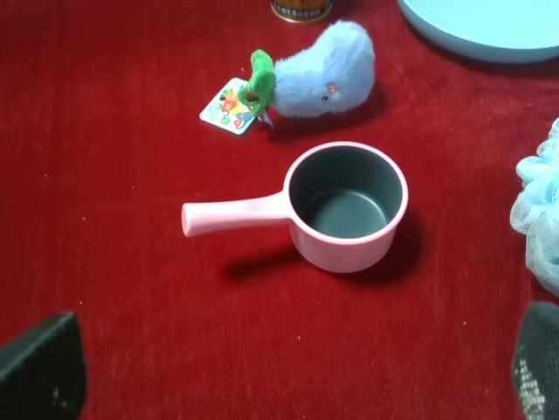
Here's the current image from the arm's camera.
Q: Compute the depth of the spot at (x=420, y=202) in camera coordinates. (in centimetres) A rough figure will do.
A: Looks like 43cm.
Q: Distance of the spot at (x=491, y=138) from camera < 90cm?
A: Yes
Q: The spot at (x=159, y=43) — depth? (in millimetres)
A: The spot at (x=159, y=43) sits about 546mm away.
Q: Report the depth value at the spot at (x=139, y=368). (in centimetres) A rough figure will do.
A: Its depth is about 37cm.
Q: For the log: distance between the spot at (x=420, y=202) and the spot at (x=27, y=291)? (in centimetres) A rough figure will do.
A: Roughly 31cm.
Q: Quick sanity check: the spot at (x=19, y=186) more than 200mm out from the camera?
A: Yes
